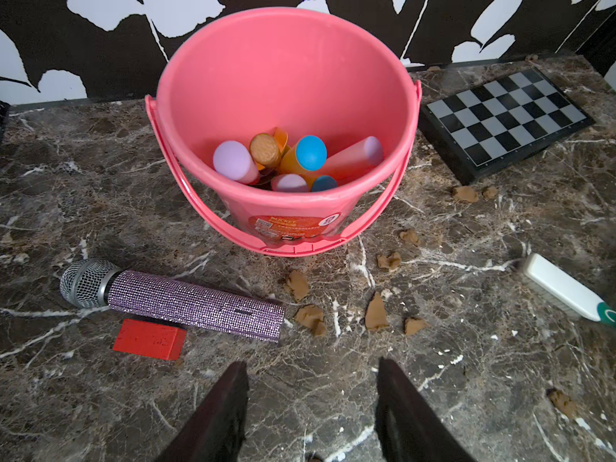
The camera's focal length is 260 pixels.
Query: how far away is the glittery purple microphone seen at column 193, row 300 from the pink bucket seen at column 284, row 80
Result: I get 24.9 cm.
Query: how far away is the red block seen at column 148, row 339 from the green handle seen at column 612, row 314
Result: I get 52.9 cm.
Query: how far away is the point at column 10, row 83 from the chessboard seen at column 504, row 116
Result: I get 79.5 cm.
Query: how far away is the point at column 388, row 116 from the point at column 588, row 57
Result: I get 75.1 cm.
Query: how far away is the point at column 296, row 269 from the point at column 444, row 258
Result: I get 20.3 cm.
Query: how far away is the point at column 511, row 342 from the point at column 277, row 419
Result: I get 28.9 cm.
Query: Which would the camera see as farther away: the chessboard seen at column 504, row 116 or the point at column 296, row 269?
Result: The chessboard seen at column 504, row 116 is further.
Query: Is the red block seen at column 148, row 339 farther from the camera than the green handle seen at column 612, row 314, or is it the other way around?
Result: The green handle is the more distant one.
